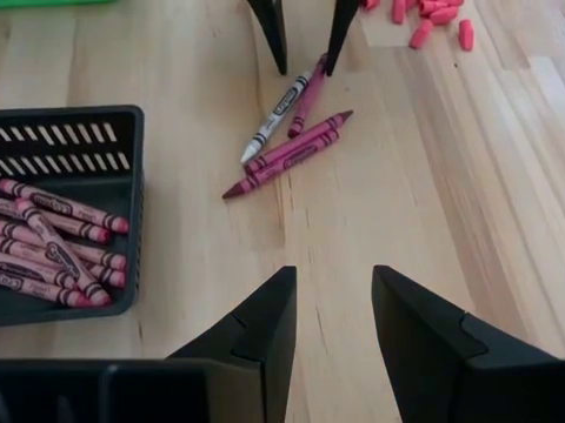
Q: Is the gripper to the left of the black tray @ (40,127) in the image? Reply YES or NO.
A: NO.
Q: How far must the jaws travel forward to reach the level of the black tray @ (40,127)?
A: 11.3 centimeters.
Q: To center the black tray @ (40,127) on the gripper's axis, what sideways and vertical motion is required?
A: 15.4 centimeters left; 2.8 centimeters up.
